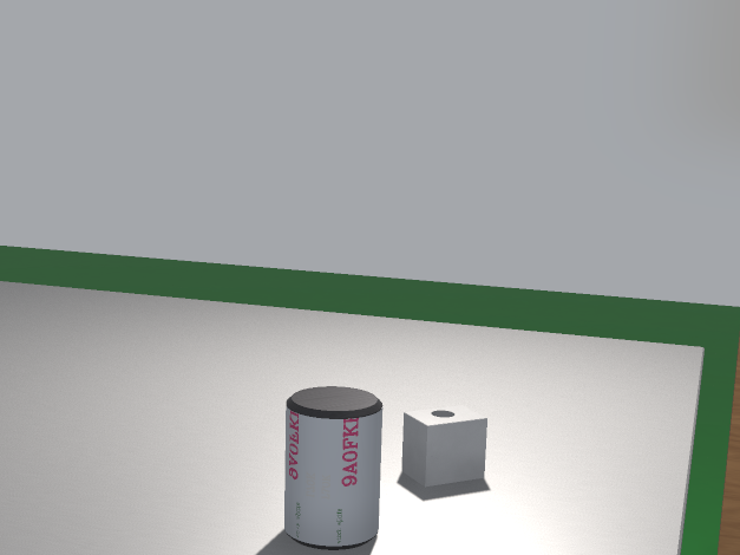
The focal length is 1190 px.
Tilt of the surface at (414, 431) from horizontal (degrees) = 90
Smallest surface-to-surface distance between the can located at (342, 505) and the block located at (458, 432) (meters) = 0.10
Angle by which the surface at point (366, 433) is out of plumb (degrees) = 0
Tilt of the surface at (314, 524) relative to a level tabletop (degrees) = 90
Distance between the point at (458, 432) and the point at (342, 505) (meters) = 0.19
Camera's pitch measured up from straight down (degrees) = 79
